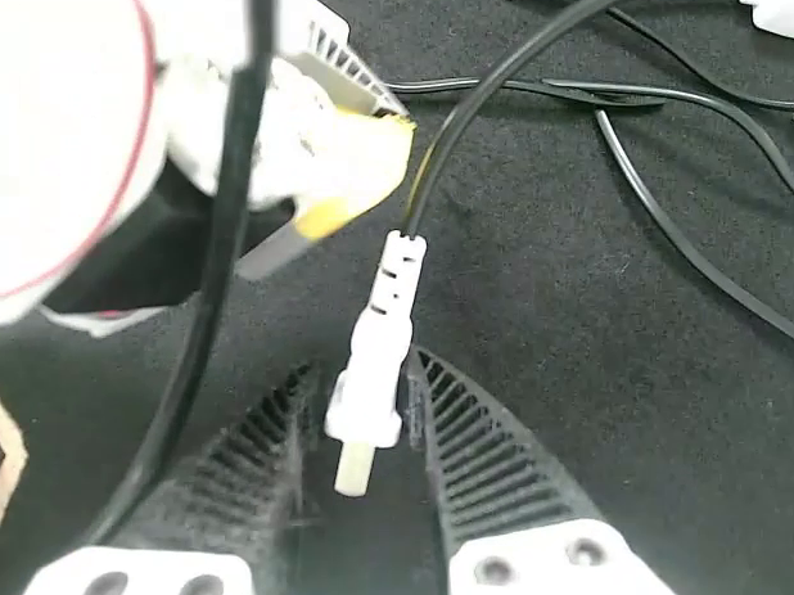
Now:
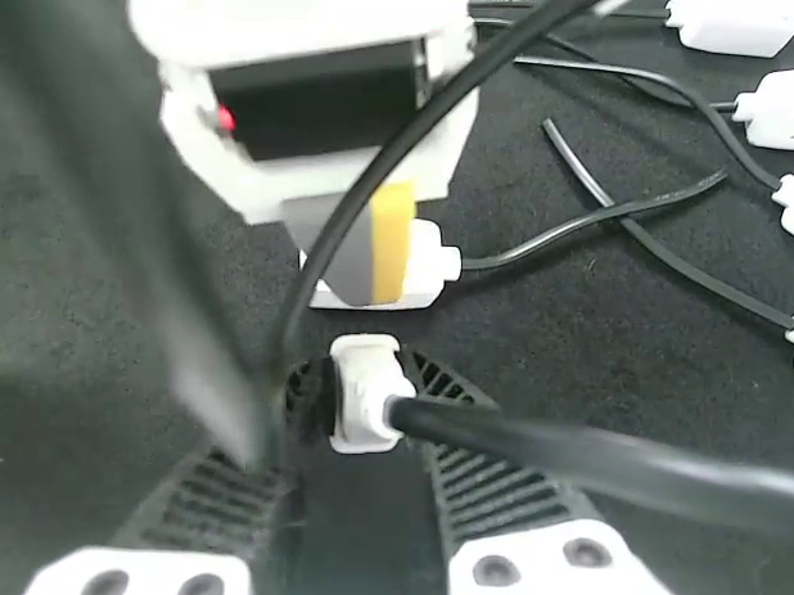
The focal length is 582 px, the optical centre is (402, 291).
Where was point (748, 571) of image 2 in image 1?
[733, 581]
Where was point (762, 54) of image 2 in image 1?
out of view
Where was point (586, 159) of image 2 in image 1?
[633, 152]
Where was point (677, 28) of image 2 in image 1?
[751, 7]
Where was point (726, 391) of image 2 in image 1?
[740, 407]
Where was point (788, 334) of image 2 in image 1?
out of view
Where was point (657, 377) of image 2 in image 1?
[674, 388]
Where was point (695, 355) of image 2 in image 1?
[715, 369]
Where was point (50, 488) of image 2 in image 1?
[78, 451]
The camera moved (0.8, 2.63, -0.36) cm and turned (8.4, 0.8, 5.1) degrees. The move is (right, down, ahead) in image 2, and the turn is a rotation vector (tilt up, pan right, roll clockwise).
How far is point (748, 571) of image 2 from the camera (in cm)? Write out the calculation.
Match in image 1: (733, 581)
Lens distortion: small
Corrected for the turn = (733, 581) rotated by (-8.4, -0.8, -5.1) degrees = (780, 659)
Disparity in y = 659 - 571 = 88 px
Pixels from centre = 659 - 291 = 368 px
Depth = (focal length · move down - pixels from centre · move ahead) / disparity = (582 · 2.63 - 368 · (-0.36)) / 88 = (1530.66 - (-132.48)) / 88 = 1663.14 / 88 = 18.9 cm
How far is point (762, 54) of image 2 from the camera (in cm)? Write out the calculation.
Match in image 1: out of view, so can't triangulate
Depth ≈ 27.2 cm
